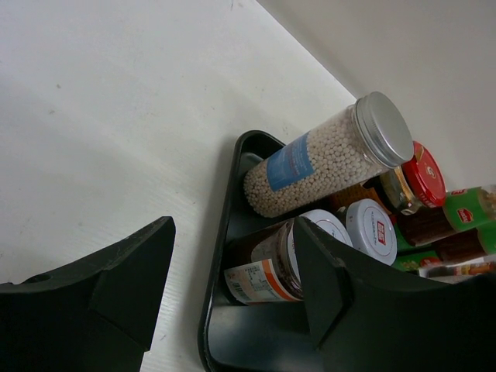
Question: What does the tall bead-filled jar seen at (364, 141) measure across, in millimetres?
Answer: 54 millimetres.

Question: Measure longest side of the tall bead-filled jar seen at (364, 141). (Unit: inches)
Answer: 6.0 inches.

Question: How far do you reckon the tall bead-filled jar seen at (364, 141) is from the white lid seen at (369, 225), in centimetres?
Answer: 8.4 centimetres.

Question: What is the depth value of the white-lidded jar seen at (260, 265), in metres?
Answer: 0.222 metres.

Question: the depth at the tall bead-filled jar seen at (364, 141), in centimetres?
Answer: 21.0 centimetres.

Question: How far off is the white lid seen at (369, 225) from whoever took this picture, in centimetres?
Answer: 25.9 centimetres.

